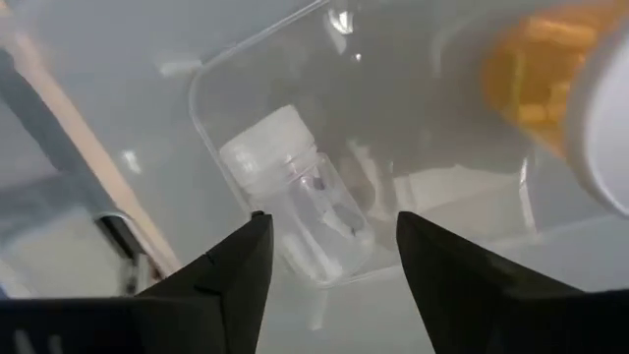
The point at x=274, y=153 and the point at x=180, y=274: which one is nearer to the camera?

The point at x=180, y=274

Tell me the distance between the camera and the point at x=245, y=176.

Around 0.140 m

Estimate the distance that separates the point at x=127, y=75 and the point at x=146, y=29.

Around 0.022 m

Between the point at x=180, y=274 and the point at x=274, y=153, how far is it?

Around 0.075 m

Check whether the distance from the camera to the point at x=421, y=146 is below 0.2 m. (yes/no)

Yes

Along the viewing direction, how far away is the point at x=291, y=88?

Around 0.124 m

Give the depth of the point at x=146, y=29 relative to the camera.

Around 0.126 m

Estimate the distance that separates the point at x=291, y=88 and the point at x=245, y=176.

Around 0.043 m

